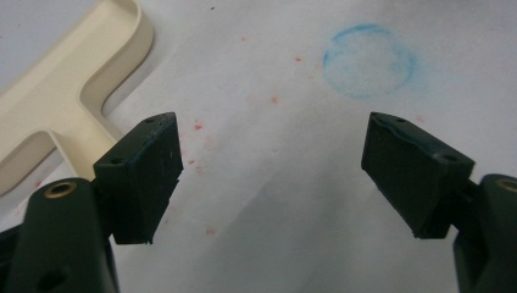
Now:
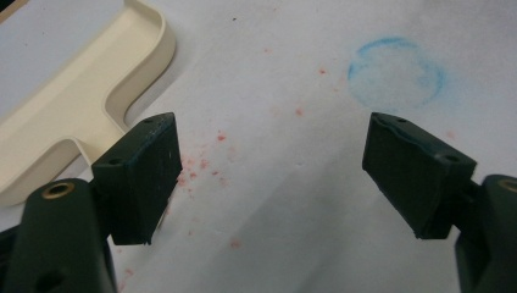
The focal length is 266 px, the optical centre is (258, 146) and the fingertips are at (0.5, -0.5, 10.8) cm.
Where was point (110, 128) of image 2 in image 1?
[86, 120]
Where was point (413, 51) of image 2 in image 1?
[387, 38]
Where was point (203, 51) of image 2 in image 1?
[181, 41]
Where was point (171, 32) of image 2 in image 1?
[148, 22]
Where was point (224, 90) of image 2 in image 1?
[202, 80]
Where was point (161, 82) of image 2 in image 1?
[139, 73]
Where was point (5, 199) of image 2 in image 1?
out of view
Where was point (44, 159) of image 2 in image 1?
[17, 152]
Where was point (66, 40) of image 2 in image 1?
[42, 33]
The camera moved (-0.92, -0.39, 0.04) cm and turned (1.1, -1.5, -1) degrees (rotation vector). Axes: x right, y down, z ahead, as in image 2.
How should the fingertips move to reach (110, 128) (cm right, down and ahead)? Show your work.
Match in image 1: (86, 120)
Lens distortion: small
Corrected for the turn = (86, 120) rotated by (-1.1, 1.5, 1) degrees = (96, 123)
Shift in x = 96 - 110 = -14 px
Pixels from centre = 96 - 258 = -162 px
Depth = (focal length * move right - pixels from centre * move ahead) / shift = (266 * (-0.92) - (-162) * 0.04) / (-14) = (-244.72 - (-6.48)) / (-14) = -238.24 / (-14) = 17.0 cm
Right of the camera = (x - centre x) * depth / focal length = (110 - 258) * 17.0 / 266 = -9.5 cm
Down from the camera = (y - centre y) * depth / focal length = (128 - 146) * 17.0 / 266 = -1.2 cm
Offset = (right, down, depth) - fingertips = (-9.5, -1.2, 17.0) - (0.5, -0.5, 10.8) = (-10.0, -0.7, 6.2) cm
Would the fingertips close on that exact spot? no
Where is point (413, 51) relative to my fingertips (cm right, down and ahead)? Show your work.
Match in image 1: (387, 38)
Lens distortion: small, but the shift is too small to rely on once the turn is undone
Depth ≈ 14.3 cm
Right of the camera ≈ 8.5 cm
Down from the camera ≈ -5.2 cm
Offset = (right, down, depth) - fingertips = (8.5, -5.2, 14.3) - (0.5, -0.5, 10.8) = (8.0, -4.7, 3.5) cm
Would the fingertips close on that exact spot? no
